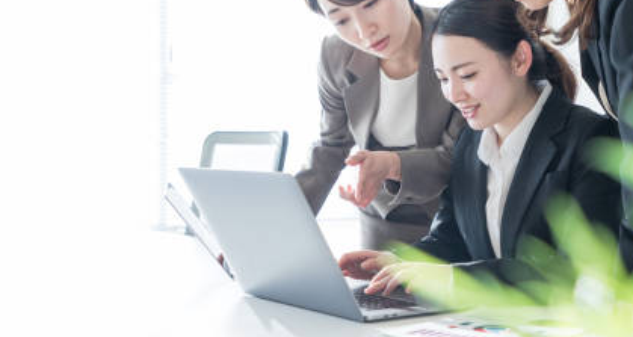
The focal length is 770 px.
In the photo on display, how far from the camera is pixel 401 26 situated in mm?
1836

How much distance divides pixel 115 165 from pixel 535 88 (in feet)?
7.92

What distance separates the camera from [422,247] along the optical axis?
1621mm

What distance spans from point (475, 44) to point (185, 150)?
2.41 metres

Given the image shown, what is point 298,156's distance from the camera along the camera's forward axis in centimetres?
406

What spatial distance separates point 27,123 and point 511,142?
2.48 m

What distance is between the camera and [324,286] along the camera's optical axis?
1.14 meters

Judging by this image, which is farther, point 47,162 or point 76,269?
point 47,162

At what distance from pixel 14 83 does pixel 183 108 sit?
775 millimetres

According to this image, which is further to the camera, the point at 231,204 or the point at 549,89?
the point at 549,89

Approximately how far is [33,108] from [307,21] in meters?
1.42

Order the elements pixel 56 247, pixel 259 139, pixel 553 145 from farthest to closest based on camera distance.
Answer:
pixel 259 139 → pixel 56 247 → pixel 553 145

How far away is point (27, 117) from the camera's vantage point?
11.1ft

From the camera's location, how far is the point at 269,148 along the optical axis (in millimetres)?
2513

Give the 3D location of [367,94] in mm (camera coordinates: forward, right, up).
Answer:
(1942, 130, 188)

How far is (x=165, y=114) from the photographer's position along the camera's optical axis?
3.74 m

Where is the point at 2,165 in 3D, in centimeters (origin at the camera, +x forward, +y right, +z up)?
(337, -137, 1)

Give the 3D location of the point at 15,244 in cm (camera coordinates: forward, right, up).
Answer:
(221, -85, -21)

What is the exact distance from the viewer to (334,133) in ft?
6.73

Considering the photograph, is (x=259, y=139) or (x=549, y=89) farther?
(x=259, y=139)

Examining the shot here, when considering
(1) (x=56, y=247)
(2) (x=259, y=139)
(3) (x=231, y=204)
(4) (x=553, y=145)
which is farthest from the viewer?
(2) (x=259, y=139)

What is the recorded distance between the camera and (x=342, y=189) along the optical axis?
148cm

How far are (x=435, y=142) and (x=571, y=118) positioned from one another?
1.42ft
